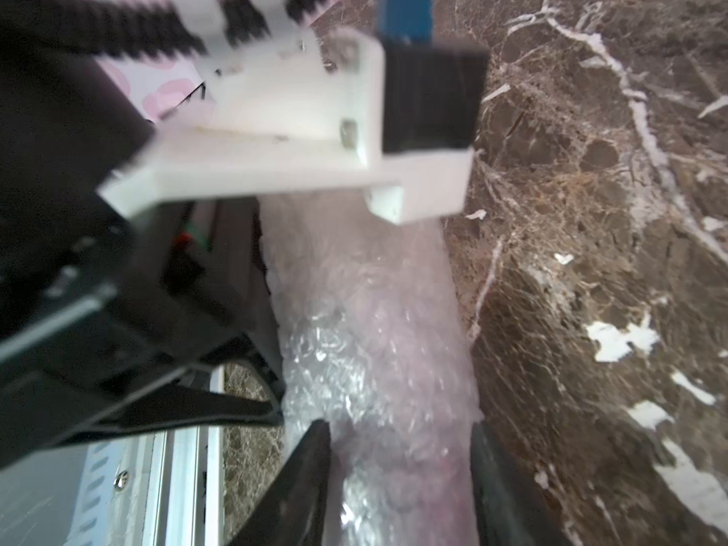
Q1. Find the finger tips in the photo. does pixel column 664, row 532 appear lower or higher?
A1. lower

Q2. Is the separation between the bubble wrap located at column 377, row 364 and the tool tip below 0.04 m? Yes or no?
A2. yes

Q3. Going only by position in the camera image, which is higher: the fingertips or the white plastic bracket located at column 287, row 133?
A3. the white plastic bracket located at column 287, row 133

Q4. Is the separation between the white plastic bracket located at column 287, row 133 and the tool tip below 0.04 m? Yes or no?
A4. no

